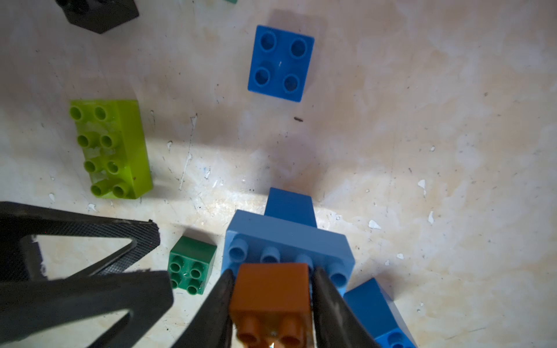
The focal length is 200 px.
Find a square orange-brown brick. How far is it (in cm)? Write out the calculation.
Position in the image: (269, 308)
Edges: (229, 306), (309, 305)
Apparent size = sqrt((309 - 229)^2 + (306 - 305)^2) = 80 px
Real size: about 3.0 cm
Distance from the camera = focal length * real size / apparent size = 200 * 3.0 / 80 = 7.5 cm
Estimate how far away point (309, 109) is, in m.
0.13
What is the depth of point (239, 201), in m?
0.15
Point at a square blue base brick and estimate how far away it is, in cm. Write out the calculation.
Position in the image: (283, 50)
Edges: (252, 57), (308, 70)
Apparent size = sqrt((308 - 252)^2 + (70 - 57)^2) = 57 px
Real size: about 3.1 cm
Distance from the camera = focal length * real size / apparent size = 200 * 3.1 / 57 = 10.9 cm
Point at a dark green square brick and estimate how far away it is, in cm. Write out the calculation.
Position in the image: (192, 254)
Edges: (168, 259), (211, 272)
Apparent size = sqrt((211 - 168)^2 + (272 - 259)^2) = 45 px
Real size: about 3.3 cm
Distance from the camera = focal length * real size / apparent size = 200 * 3.3 / 45 = 14.7 cm
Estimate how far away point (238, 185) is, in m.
0.15
